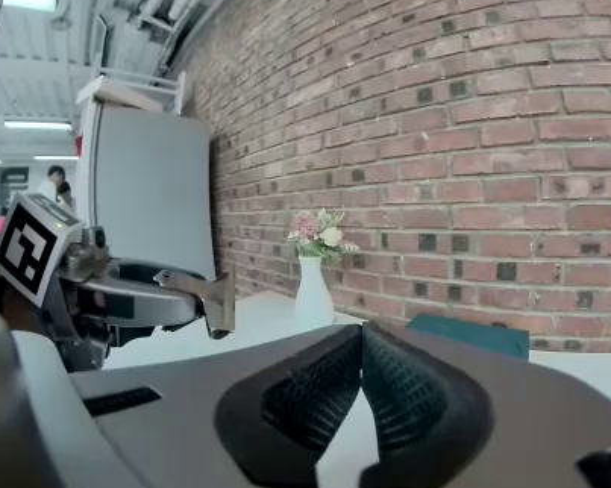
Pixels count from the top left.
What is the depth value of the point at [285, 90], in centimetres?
75.2
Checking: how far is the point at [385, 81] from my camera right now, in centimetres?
48.6
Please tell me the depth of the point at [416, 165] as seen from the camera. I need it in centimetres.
48.0
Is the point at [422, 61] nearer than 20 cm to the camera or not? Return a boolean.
false
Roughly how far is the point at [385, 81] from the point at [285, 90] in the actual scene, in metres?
0.420
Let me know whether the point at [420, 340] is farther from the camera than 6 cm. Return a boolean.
true
